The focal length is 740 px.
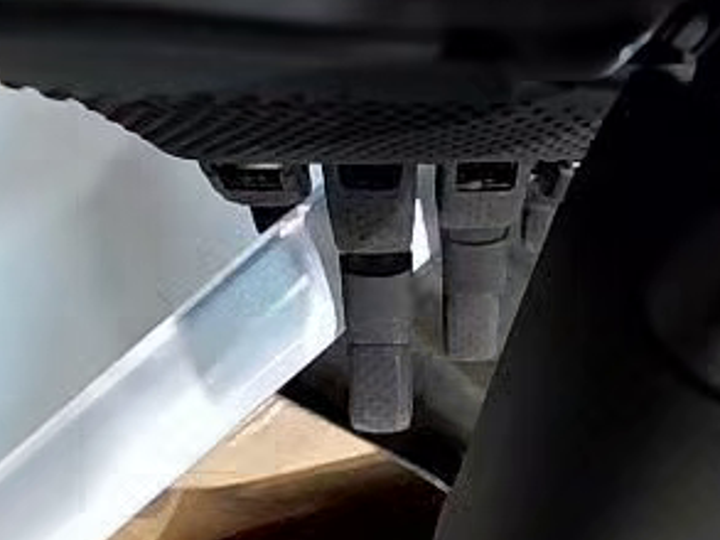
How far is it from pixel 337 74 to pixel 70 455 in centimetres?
16.7

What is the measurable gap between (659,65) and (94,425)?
7.08 inches

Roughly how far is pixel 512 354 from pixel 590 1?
0.030 meters

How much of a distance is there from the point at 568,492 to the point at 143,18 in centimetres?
5.1

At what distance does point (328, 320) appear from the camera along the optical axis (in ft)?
0.650

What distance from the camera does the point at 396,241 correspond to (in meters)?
0.154

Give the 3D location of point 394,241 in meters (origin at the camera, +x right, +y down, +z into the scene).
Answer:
(0.007, -0.006, 0.154)

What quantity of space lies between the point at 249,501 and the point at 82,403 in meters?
0.146

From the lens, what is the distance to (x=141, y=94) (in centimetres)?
7.4

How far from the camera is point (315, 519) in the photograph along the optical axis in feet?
1.164

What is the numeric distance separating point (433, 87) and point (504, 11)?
1.1 centimetres

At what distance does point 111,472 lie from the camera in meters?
0.195

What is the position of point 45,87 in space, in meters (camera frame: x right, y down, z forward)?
(-0.028, -0.016, 0.070)

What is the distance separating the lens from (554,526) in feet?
0.198

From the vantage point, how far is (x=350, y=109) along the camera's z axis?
8.1cm

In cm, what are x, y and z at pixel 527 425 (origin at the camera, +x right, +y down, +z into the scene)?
(1.5, 1.4, 6.2)

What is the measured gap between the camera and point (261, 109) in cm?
8.5

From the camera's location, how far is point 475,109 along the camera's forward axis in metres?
0.078
